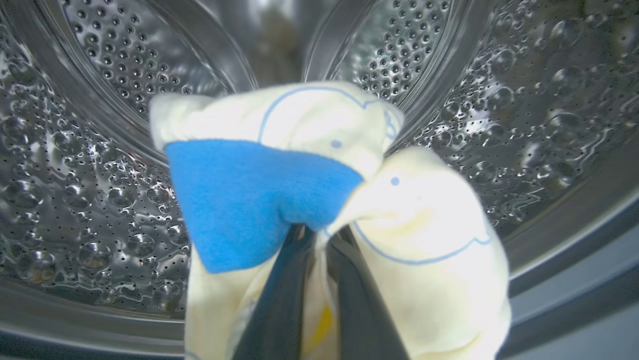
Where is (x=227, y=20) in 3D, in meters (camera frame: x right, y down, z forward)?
(-0.101, -0.165, 0.263)

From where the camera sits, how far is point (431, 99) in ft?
1.154

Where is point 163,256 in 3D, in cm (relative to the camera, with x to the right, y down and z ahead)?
(-16.3, 8.9, 25.2)

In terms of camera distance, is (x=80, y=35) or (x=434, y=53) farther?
(x=434, y=53)

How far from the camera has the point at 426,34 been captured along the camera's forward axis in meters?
0.326

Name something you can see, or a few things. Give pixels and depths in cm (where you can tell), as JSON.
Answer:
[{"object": "perforated steel drum", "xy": [100, 199], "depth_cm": 24.2}, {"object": "clothes", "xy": [424, 225]}]

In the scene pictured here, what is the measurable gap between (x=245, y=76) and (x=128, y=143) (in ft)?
0.572

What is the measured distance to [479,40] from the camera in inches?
11.74

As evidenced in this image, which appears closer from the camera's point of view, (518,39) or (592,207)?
(592,207)

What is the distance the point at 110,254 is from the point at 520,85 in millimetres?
446

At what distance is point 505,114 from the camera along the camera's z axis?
26.4cm

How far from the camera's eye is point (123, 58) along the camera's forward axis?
0.910 ft

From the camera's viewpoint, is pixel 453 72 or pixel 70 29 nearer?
pixel 70 29

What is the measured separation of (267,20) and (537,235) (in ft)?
1.001

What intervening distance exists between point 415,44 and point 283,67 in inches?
7.19

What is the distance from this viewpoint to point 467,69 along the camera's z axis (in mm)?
313

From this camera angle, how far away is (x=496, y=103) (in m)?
0.276

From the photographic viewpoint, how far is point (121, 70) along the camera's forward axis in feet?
0.929
